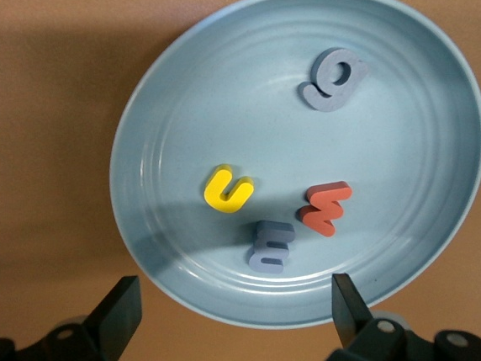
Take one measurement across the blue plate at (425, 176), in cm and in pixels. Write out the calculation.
True size ≈ 18.9 cm
Edge pixels: (118, 224), (478, 88)
Apparent size = sqrt((478 - 118)^2 + (224 - 88)^2) = 385 px
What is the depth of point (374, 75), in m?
0.17
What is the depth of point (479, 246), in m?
0.24
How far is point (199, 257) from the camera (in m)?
0.20
